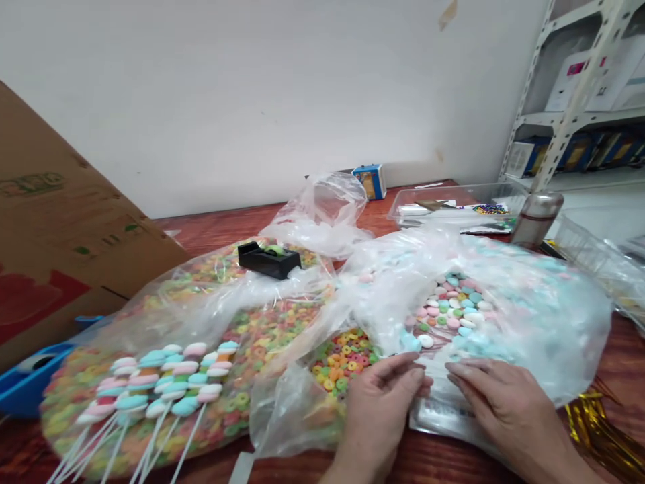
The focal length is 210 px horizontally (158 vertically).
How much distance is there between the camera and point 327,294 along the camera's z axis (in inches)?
17.61

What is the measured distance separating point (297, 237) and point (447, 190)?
646mm

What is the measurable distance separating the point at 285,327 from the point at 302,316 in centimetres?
3.6

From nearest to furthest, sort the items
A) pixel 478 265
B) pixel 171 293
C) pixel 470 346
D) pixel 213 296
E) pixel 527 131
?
pixel 470 346 < pixel 478 265 < pixel 213 296 < pixel 171 293 < pixel 527 131

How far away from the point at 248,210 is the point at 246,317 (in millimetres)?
947

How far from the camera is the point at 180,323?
17.91 inches

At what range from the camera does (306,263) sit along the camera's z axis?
1.729 ft

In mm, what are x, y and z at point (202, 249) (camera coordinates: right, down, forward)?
(-455, 38, 916)

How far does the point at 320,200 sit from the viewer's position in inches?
27.12

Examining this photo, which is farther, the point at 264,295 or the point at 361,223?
the point at 361,223

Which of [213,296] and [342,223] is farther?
[342,223]

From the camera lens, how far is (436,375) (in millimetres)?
281

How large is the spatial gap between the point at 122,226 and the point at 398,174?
107.9 cm

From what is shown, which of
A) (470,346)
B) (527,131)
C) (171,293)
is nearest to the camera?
(470,346)

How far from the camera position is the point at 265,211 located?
1196 mm

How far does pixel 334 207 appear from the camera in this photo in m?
0.719

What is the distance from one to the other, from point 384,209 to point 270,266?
578 mm

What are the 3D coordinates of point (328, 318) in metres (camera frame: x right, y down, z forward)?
(0.013, 0.175, 0.371)

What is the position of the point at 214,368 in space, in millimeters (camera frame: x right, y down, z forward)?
(-160, 255, 357)

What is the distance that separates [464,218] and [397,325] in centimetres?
44.1

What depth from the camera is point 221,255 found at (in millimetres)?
593

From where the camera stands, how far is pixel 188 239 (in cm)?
108.2

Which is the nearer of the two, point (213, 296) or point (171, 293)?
point (213, 296)
